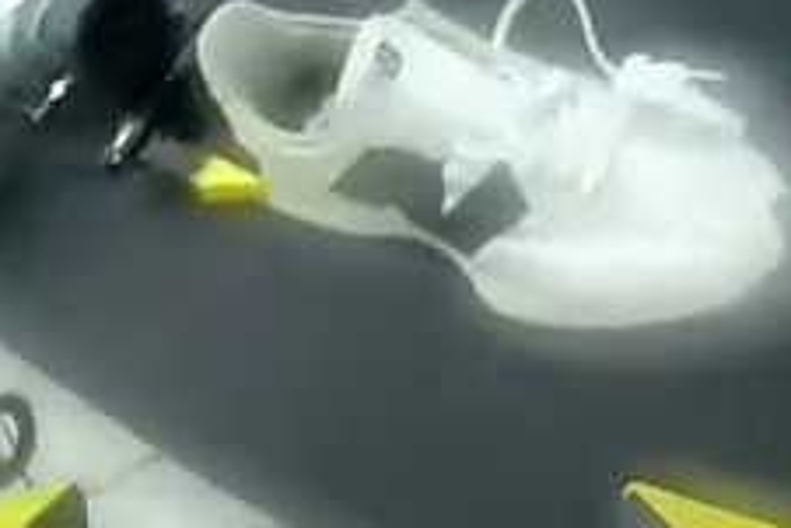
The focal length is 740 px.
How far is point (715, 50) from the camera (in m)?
0.370
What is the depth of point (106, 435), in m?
1.323
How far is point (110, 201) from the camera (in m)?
0.483
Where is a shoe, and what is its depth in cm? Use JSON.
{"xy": [495, 169], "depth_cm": 30.3}
